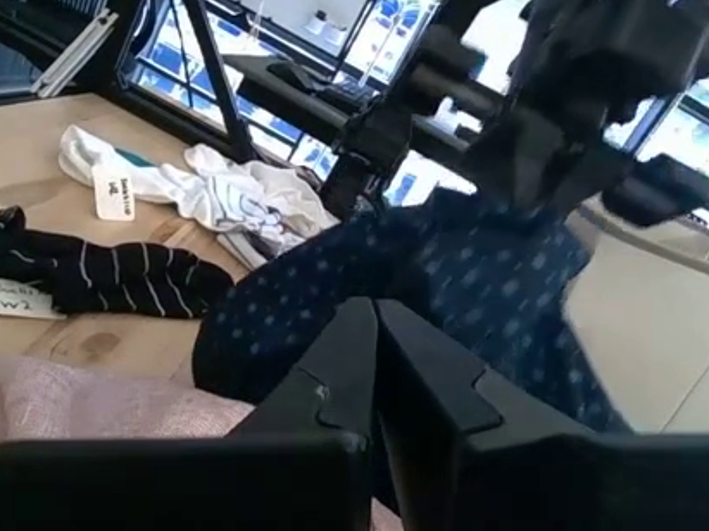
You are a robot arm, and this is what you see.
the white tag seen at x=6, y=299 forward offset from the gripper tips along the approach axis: 0.198 meters.
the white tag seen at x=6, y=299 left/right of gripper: Left.
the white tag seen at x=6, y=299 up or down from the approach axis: Down.
